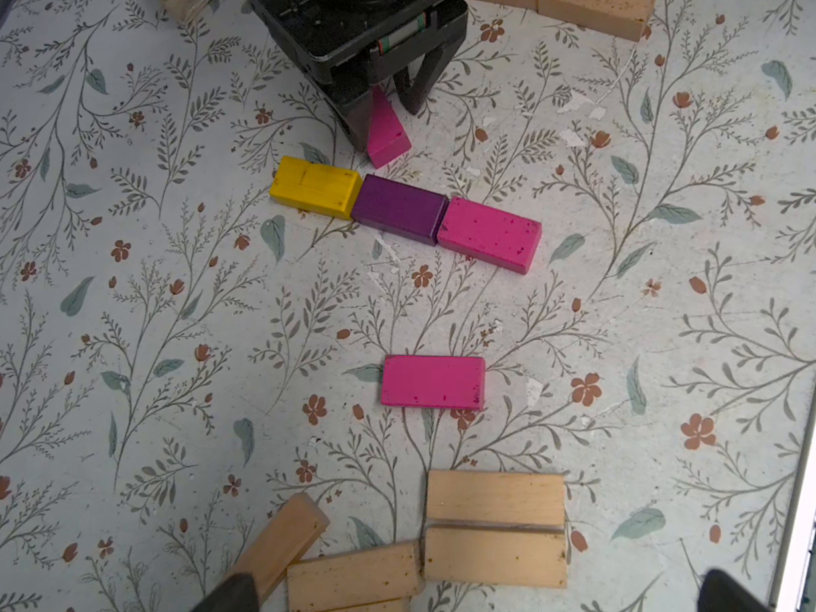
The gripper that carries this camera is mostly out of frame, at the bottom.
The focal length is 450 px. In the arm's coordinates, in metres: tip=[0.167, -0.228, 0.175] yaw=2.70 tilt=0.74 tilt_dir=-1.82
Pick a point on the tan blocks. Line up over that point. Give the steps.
Tan blocks: pixel (495, 539)
Going straight down, the gripper lands at: (521, 516)
Offset right in the image ≈ -0.015 m
Offset up in the image ≈ -0.010 m
Image right, in the arm's axes = (cos(yaw), sin(yaw)) = (cos(2.70), sin(2.70)) = (-0.904, 0.427)
Image up, in the arm's axes = (-sin(yaw), cos(yaw)) = (-0.427, -0.904)
Move = offset right · image right + offset up · image up = -0.015 · (-0.904, 0.427) + (-0.010) · (-0.427, -0.904) = (0.018, 0.003) m
Goal = tip + move = (0.167, -0.228) + (0.018, 0.003) = (0.185, -0.225) m
Distance to move = √(0.018² + 0.003²) = 0.018 m
Lined up already (within 0.02 m)? 0.018 < 0.02, so yes
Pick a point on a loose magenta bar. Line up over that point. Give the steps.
Loose magenta bar: pixel (432, 381)
Going straight down, the gripper lands at: (521, 516)
Offset right in the image ≈ -0.049 m
Offset up in the image ≈ 0.070 m
Image right, in the arm's axes = (cos(yaw), sin(yaw)) = (cos(2.70), sin(2.70)) = (-0.904, 0.427)
Image up, in the arm's axes = (-sin(yaw), cos(yaw)) = (-0.427, -0.904)
Move = offset right · image right + offset up · image up = -0.049 · (-0.904, 0.427) + 0.070 · (-0.427, -0.904) = (0.014, -0.084) m
Goal = tip + move = (0.167, -0.228) + (0.014, -0.084) = (0.181, -0.312) m
Distance to move = √(0.014² + (-0.084)²) = 0.085 m
Lined up already (within 0.02 m)? 0.085 ≥ 0.02, so no
